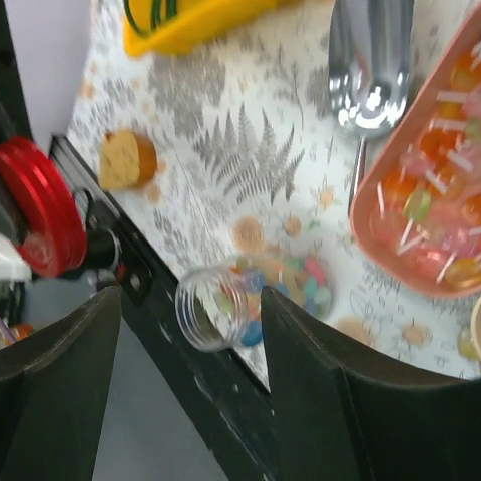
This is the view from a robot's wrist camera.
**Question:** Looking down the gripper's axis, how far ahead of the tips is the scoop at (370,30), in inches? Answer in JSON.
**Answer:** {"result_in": 8.1}

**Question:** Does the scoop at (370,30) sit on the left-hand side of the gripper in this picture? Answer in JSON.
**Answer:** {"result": false}

